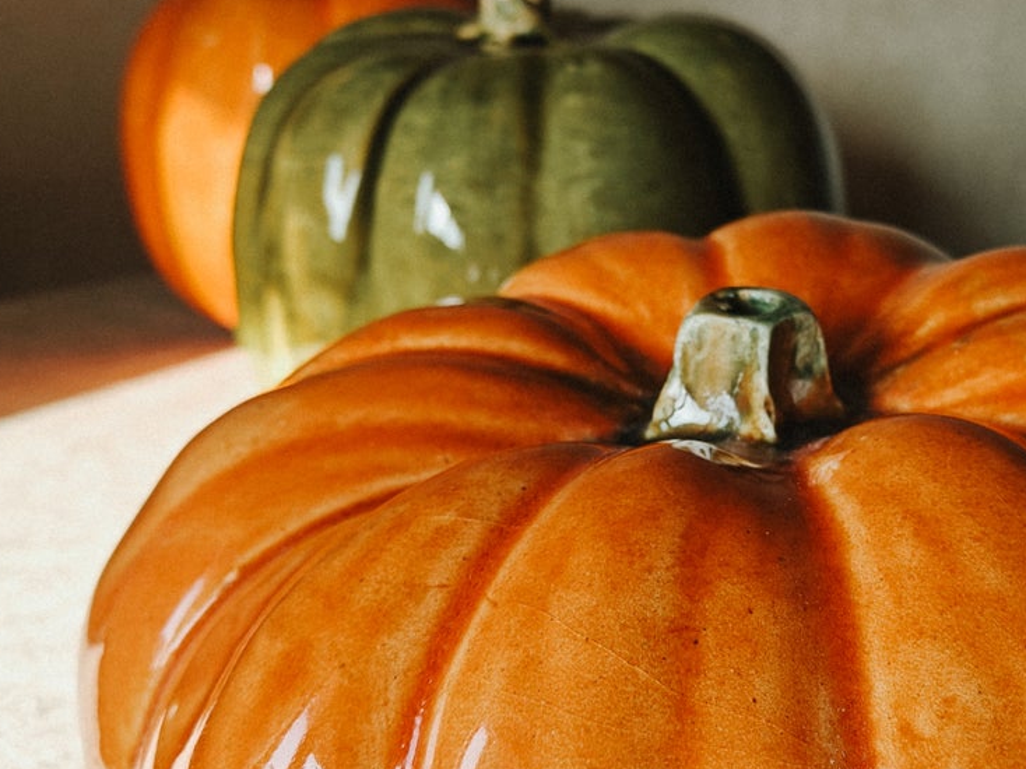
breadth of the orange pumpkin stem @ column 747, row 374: 2.9 centimeters
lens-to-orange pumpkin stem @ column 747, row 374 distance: 40.0 centimeters
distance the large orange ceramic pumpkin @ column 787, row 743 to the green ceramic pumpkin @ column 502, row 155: 40.2 centimeters
